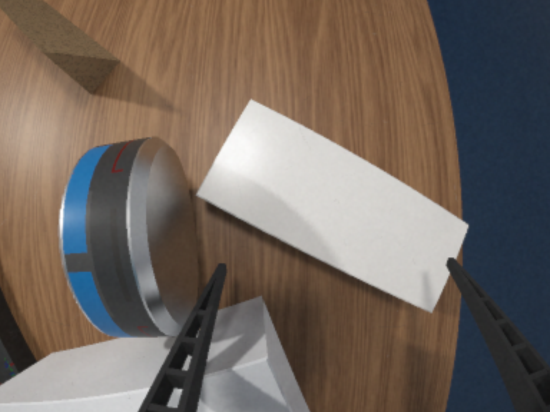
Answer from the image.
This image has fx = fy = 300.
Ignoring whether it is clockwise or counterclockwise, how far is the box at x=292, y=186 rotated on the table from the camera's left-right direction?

28 deg.

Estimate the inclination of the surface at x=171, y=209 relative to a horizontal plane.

90 deg.

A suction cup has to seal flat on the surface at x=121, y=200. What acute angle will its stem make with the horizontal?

74 deg.

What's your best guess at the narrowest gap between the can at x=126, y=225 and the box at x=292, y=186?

0.2 inches.

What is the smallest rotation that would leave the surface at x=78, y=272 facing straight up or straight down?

12 deg.

